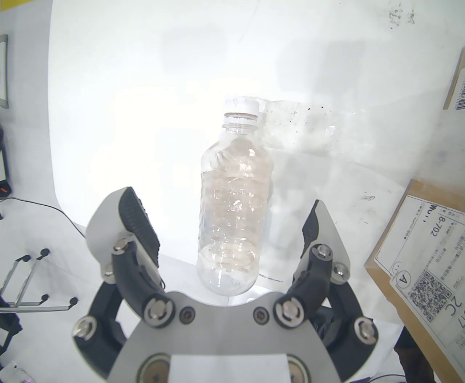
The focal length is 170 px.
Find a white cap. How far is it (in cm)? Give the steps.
Position in the image: (246, 105)
Edge pixels: (225, 104), (258, 107)
Apparent span = √((258 - 225)² + (107 - 104)²) = 33 px
Actual span ≈ 2.8 cm
Distance = focal length × actual span / apparent span = 170 × 2.8 / 33 = 14.4 cm
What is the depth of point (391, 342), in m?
0.530
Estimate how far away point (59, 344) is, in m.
1.666
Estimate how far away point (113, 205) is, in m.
0.096
